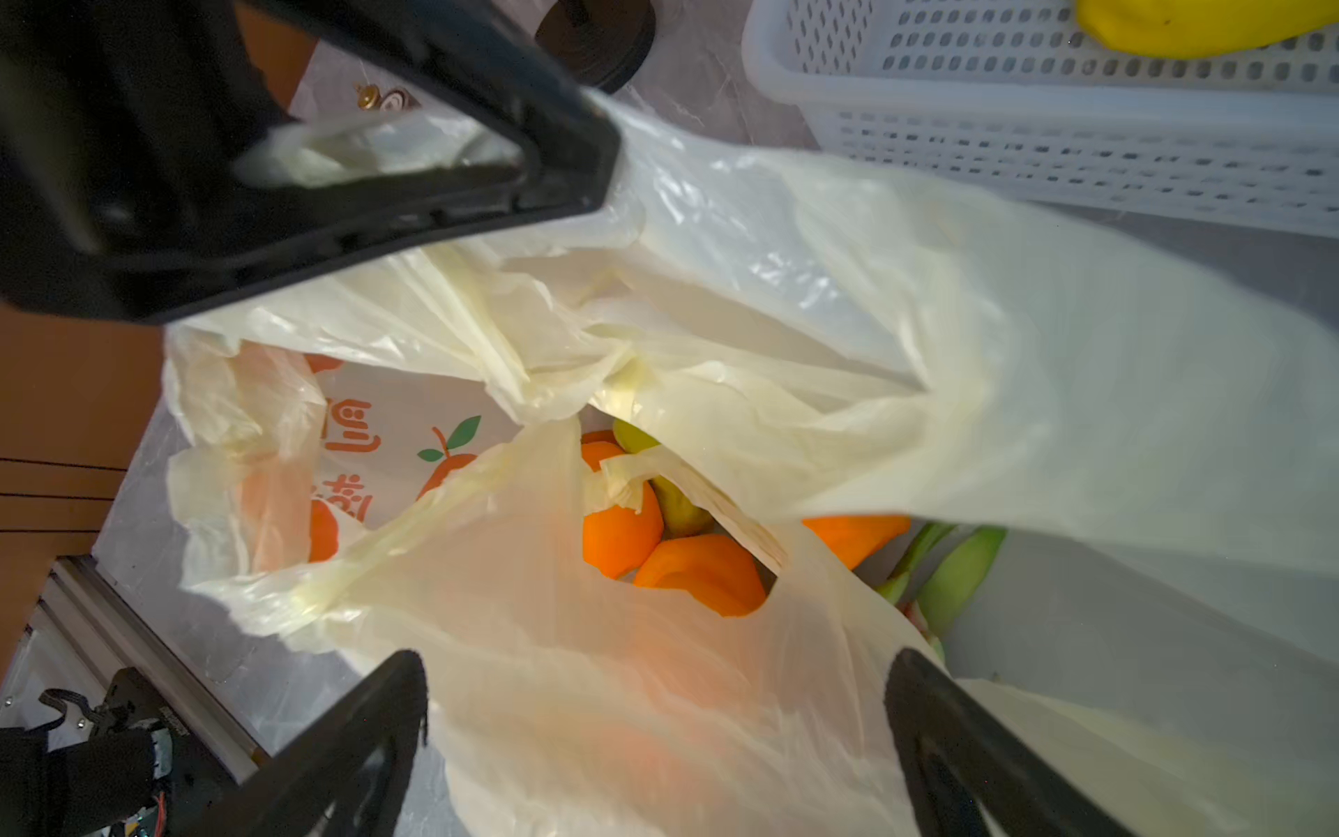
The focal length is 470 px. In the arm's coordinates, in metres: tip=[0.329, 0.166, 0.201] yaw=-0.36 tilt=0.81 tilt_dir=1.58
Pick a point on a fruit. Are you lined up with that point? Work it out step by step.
Fruit: at (704, 565)
Where the gripper would land if lowered straight down: (770, 590)
Offset right in the picture ~ -0.026 m
Offset up in the picture ~ 0.015 m
Picture right, in the arm's axes = (cos(yaw), sin(yaw)) = (cos(-0.36), sin(-0.36)) = (0.936, -0.352)
Picture up, in the arm's axes = (-sin(yaw), cos(yaw)) = (0.352, 0.936)
Move = offset right * picture right + offset up * picture up = -0.026 * (0.936, -0.352) + 0.015 * (0.352, 0.936) = (-0.019, 0.023) m
Goal = tip + move = (0.329, 0.166) + (-0.019, 0.023) = (0.310, 0.189) m
Length of the move = sqrt((-0.019)**2 + 0.023**2) = 0.030 m
Lined up (within 0.02 m)? 0.030 >= 0.02, so no
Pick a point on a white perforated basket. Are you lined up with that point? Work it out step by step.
White perforated basket: at (978, 91)
Where the gripper would land if lowered straight down: (770, 590)
Offset right in the picture ~ 0.106 m
Offset up in the picture ~ 0.179 m
Picture right, in the arm's axes = (cos(yaw), sin(yaw)) = (cos(-0.36), sin(-0.36)) = (0.936, -0.352)
Picture up, in the arm's axes = (-sin(yaw), cos(yaw)) = (0.352, 0.936)
Move = offset right * picture right + offset up * picture up = 0.106 * (0.936, -0.352) + 0.179 * (0.352, 0.936) = (0.162, 0.130) m
Goal = tip + move = (0.329, 0.166) + (0.162, 0.130) = (0.491, 0.296) m
Length of the move = sqrt(0.162**2 + 0.130**2) = 0.208 m
Lined up (within 0.02 m)? 0.208 >= 0.02, so no
